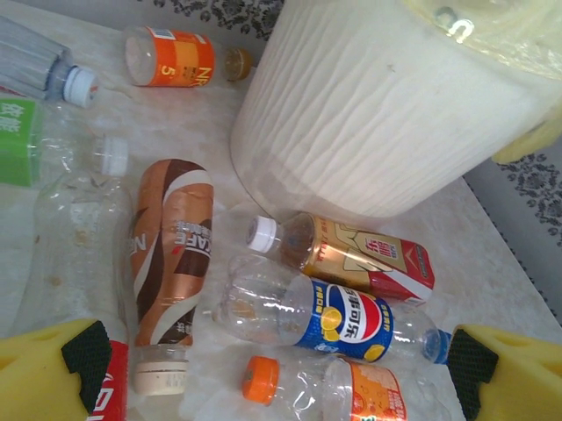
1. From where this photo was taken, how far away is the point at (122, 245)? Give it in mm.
~233 millimetres
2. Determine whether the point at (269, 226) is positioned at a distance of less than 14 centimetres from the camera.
no
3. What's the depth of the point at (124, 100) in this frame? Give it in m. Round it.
~0.36 metres
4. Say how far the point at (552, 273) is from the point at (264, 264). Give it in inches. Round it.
~23 inches
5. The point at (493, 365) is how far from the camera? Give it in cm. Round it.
~8 centimetres
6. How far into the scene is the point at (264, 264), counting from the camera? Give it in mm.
~263 millimetres
